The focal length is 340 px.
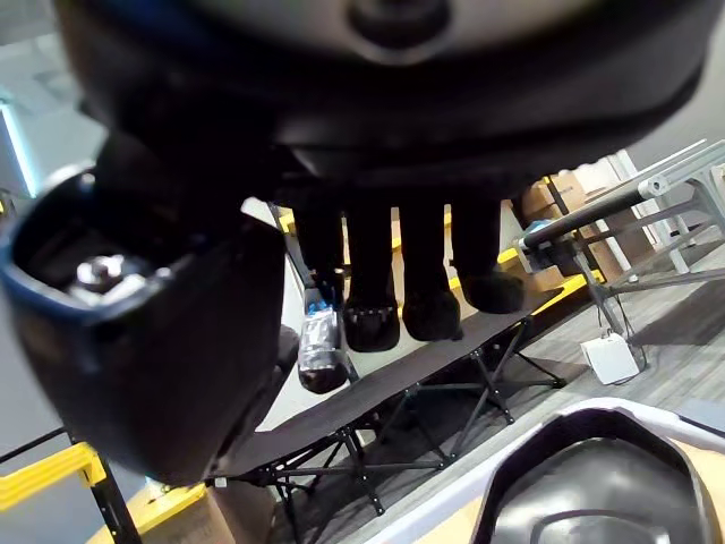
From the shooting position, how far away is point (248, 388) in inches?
2.84

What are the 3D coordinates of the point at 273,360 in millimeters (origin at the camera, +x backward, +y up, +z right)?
(-77, -18, -21)

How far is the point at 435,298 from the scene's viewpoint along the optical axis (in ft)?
0.352

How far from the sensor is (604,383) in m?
1.381

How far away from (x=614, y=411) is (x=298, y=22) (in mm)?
344

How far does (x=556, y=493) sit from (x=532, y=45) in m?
0.305

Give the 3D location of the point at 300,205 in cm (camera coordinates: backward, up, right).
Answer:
(-8.1, 1.8, -1.6)

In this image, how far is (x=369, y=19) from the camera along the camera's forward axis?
0.132ft

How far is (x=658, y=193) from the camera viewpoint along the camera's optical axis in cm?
97.1

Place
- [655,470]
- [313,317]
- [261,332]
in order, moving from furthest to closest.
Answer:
[655,470] → [313,317] → [261,332]

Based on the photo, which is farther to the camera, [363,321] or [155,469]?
[363,321]

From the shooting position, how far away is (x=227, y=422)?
0.234ft

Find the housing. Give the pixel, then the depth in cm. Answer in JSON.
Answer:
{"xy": [600, 475], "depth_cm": 25.0}

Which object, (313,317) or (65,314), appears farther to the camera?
(313,317)

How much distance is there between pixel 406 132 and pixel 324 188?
0.078 ft

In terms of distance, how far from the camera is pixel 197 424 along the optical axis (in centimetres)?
6.5

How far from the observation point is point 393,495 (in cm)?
137.9
